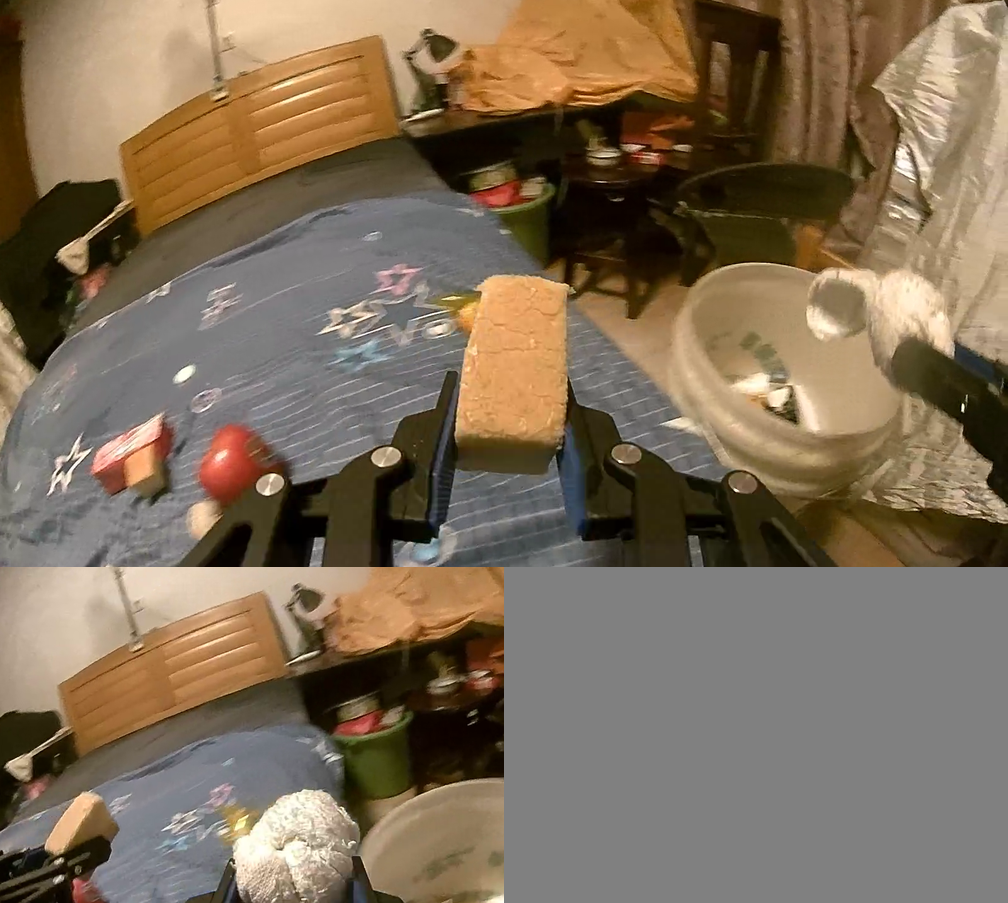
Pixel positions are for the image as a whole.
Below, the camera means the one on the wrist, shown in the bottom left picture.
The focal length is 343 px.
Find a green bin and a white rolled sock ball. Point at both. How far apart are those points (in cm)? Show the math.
Green bin: pixel (376, 756), depth ≈ 134.8 cm
White rolled sock ball: pixel (297, 864), depth ≈ 10.1 cm
Difference across the image ≈ 34.7 cm
Depth difference = 134.8 − 10.1 = 124.7 cm
Straight-line distance = √(difference across the image² + depth difference²) = √(34.7² + 124.7²) = 129.4 cm
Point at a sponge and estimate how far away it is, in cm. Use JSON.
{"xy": [83, 826], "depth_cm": 18.6}
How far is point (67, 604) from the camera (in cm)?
168.5
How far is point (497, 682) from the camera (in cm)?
96.3
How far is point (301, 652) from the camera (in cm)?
191.1
